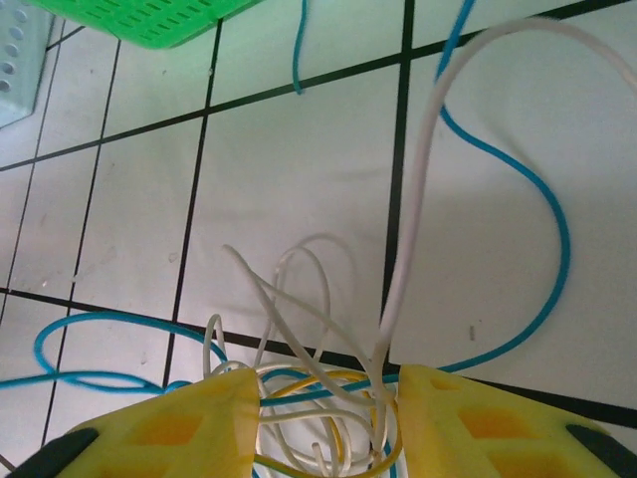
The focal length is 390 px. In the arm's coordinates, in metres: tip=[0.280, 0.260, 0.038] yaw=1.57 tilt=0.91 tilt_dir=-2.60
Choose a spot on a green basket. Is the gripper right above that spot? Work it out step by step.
Green basket: pixel (153, 24)
Spot straight below the gripper: (371, 382)
Error right in the picture ≈ -0.088 m
Error up in the picture ≈ 0.155 m
Picture right, in the arm's axes = (cos(yaw), sin(yaw)) = (cos(1.57), sin(1.57)) = (0.001, 1.000)
Picture up, in the arm's axes = (-sin(yaw), cos(yaw)) = (-1.000, 0.001)
Move = error right · picture right + error up · picture up = -0.088 · (0.001, 1.000) + 0.155 · (-1.000, 0.001) = (-0.155, -0.088) m
Target = tip + move = (0.280, 0.260) + (-0.155, -0.088) = (0.125, 0.172) m
Distance to move = √((-0.155)² + (-0.088)²) = 0.178 m
Lined up (within 0.02 m)? 0.178 ≥ 0.02, so no
